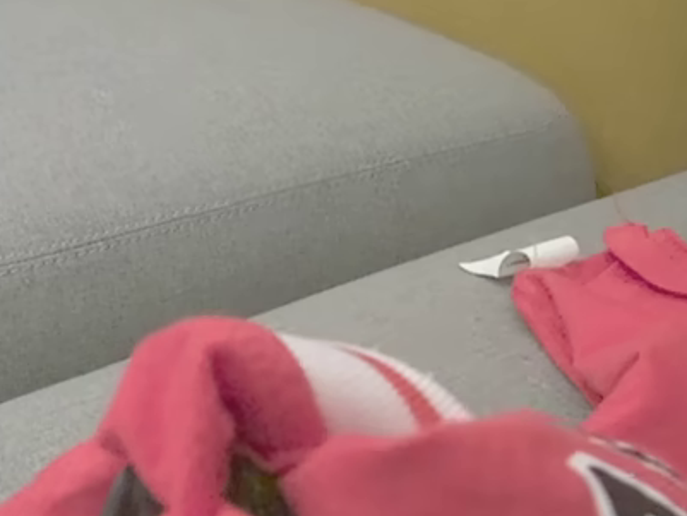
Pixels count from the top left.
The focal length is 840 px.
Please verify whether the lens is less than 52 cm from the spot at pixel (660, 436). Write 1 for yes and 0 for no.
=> 1
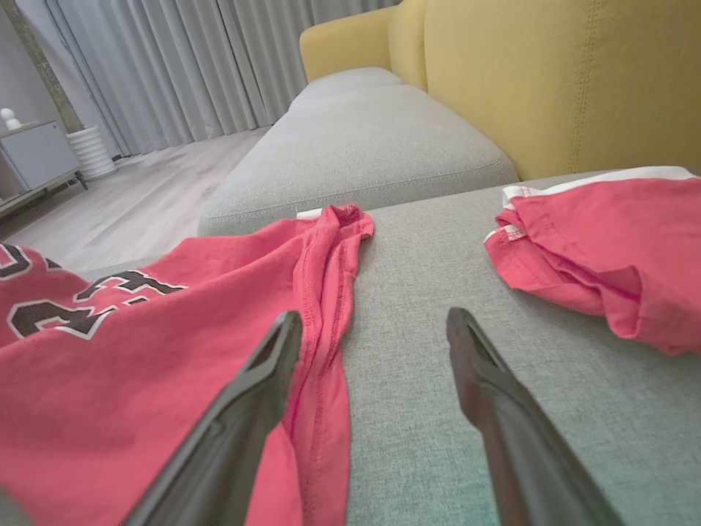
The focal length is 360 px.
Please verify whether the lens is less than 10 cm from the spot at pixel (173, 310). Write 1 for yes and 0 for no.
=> 0
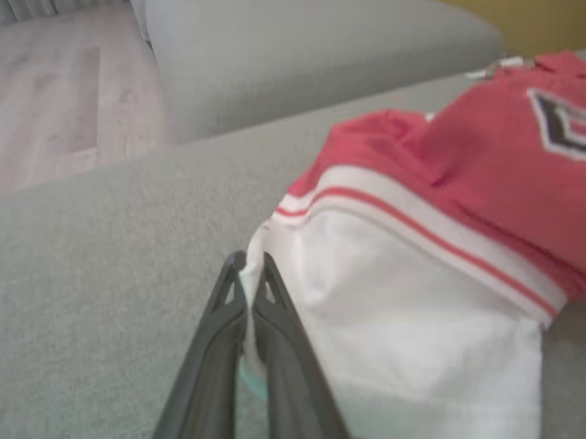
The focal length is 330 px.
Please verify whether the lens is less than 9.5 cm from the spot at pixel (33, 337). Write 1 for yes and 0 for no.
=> 0
